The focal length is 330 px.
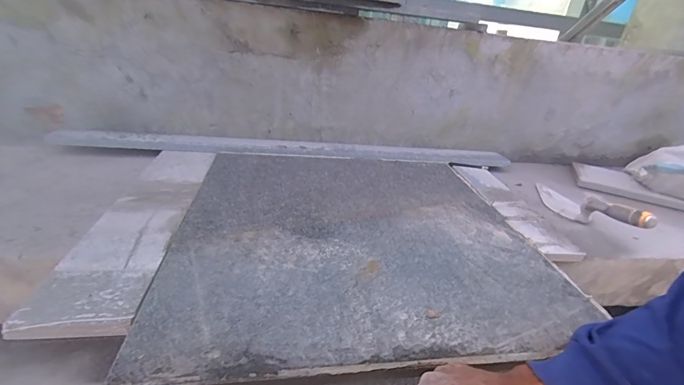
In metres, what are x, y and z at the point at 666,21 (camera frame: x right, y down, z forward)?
(1.834, -0.966, 1.885)

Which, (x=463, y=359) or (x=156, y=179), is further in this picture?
(x=156, y=179)

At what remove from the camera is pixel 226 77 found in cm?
83.3

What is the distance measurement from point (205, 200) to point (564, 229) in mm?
721

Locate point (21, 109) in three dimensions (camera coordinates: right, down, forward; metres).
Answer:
(-0.771, -0.200, 0.803)

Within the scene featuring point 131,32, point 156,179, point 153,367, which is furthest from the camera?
point 131,32

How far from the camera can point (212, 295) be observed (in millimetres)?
417

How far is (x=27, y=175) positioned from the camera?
694mm

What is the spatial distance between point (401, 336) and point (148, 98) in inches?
31.35

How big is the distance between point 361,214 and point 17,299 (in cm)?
56.0

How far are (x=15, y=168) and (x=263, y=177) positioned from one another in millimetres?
535

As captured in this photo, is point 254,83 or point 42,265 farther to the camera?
point 254,83

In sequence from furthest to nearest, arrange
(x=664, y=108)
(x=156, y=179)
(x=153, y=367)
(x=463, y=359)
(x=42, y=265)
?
(x=664, y=108) → (x=156, y=179) → (x=42, y=265) → (x=463, y=359) → (x=153, y=367)

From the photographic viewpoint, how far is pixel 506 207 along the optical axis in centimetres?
73.0

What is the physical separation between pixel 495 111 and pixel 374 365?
841mm

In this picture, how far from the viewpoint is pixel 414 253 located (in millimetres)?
538

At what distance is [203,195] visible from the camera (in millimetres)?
624

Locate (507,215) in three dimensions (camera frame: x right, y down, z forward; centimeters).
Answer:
(34.5, 4.8, 69.7)

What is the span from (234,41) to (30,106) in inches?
20.26

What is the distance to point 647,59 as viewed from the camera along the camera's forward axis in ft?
3.204

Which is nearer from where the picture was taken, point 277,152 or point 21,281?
point 21,281

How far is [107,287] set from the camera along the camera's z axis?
42.1 cm

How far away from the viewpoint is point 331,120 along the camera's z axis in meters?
0.918
